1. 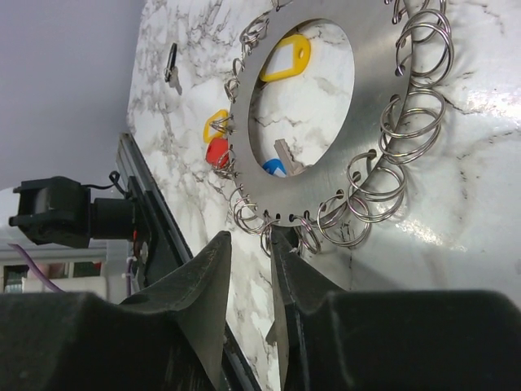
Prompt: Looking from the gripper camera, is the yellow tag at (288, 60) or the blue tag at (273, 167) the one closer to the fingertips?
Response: the blue tag

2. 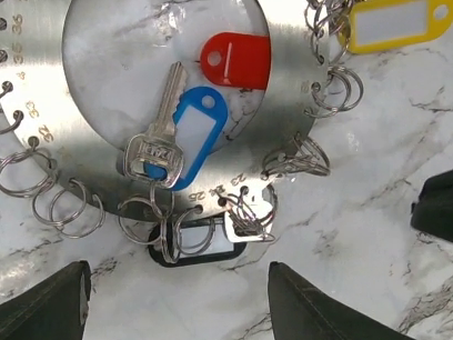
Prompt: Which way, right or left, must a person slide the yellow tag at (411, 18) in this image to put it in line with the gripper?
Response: left

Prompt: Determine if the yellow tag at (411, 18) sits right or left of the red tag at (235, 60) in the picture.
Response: right

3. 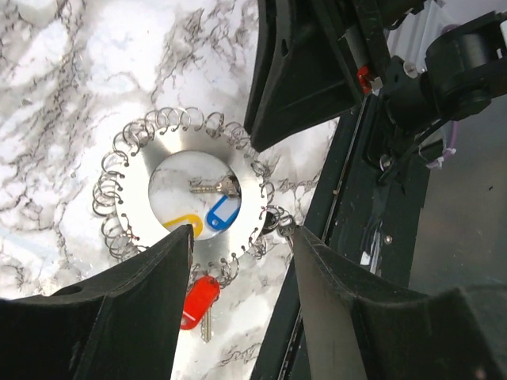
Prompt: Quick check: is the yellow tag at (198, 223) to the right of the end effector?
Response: no

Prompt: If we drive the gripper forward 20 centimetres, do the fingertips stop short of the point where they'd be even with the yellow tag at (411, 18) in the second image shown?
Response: no

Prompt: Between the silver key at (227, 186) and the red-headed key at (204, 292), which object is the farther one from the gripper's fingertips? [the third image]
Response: the silver key

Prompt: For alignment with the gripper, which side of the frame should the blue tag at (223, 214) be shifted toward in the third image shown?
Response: right

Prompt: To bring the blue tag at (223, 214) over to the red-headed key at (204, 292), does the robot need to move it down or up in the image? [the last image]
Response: down

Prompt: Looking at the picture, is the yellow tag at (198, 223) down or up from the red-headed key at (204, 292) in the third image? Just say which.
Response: up

